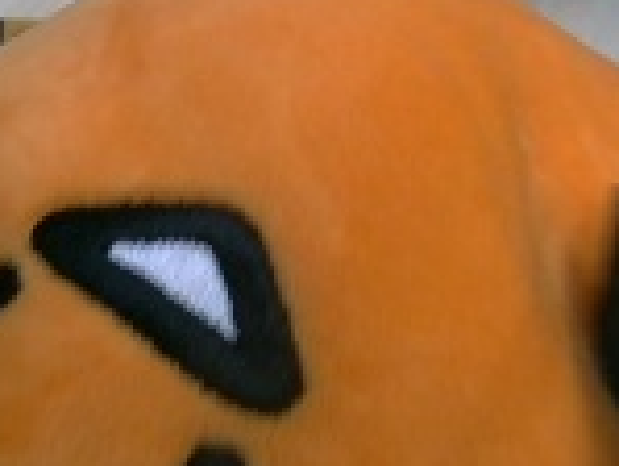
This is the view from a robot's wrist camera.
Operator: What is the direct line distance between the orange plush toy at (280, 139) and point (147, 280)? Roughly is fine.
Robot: 0.02 m
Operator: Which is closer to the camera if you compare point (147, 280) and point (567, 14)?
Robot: point (147, 280)
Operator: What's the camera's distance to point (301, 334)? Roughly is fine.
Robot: 0.08 m
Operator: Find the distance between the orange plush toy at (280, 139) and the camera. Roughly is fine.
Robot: 0.08 m
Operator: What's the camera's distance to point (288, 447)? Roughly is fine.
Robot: 0.08 m
